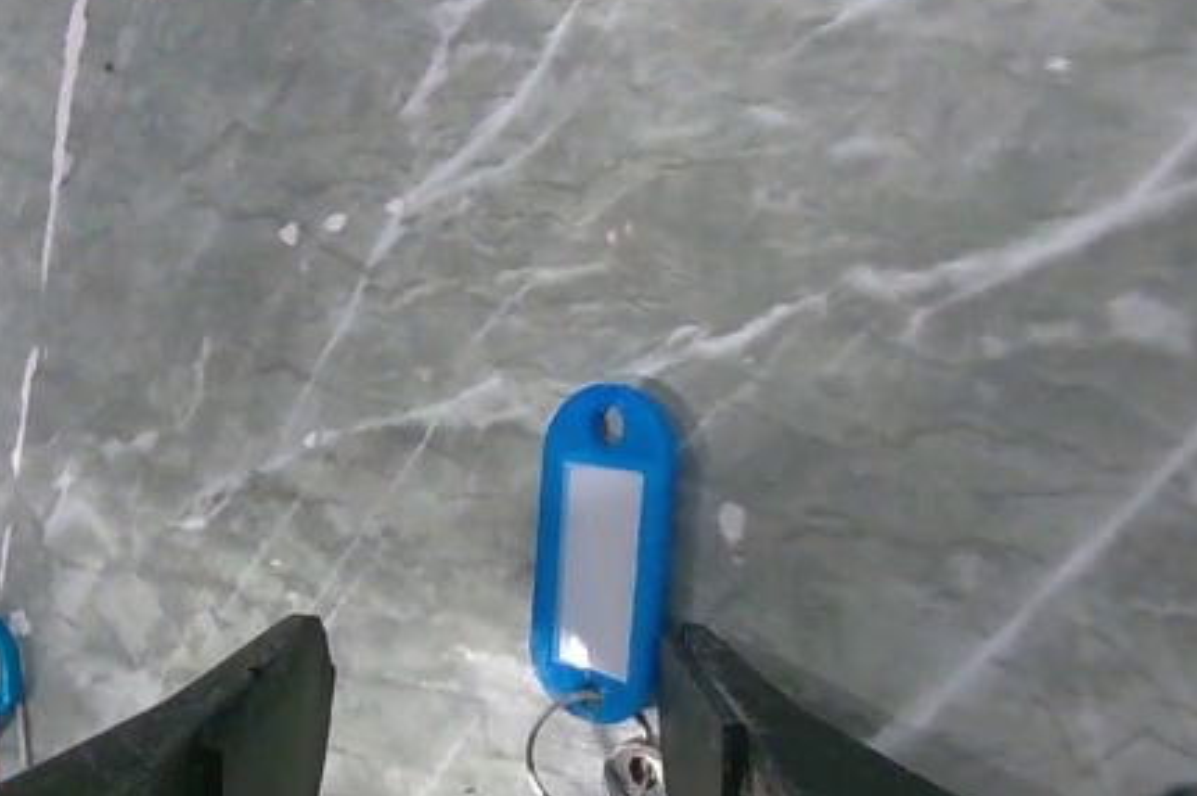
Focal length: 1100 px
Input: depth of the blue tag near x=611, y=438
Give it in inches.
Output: Roughly 6.0in from the viewpoint.
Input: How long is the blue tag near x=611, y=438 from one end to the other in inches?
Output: About 1.9in, I think.
